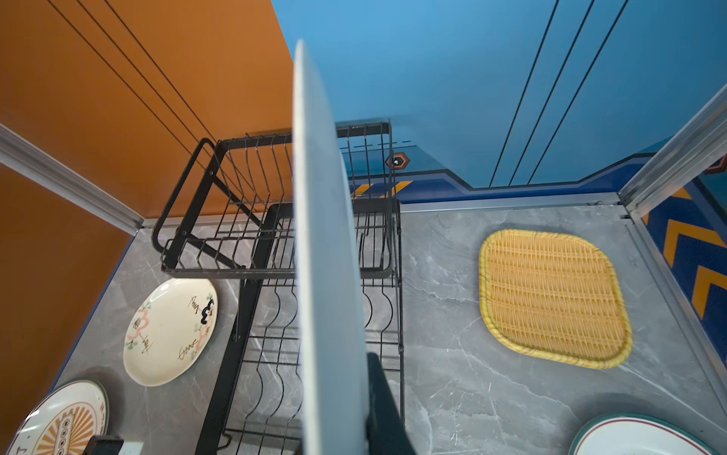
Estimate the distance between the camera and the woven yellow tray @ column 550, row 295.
The woven yellow tray @ column 550, row 295 appears at a camera distance of 42.6 centimeters.
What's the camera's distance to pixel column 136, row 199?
The distance from the camera to pixel column 136, row 199 is 66.6 centimeters.
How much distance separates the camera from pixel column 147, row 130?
Pixel column 147, row 130 sits 47.6 centimeters from the camera.
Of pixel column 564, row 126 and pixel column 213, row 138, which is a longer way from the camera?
Measured from the camera, the farther of pixel column 564, row 126 and pixel column 213, row 138 is pixel column 213, row 138.
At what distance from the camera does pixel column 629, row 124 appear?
Pixel column 629, row 124 is at a depth of 40.3 centimeters.
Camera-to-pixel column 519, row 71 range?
Along the camera's viewing axis, pixel column 519, row 71 is 34.9 centimeters out.
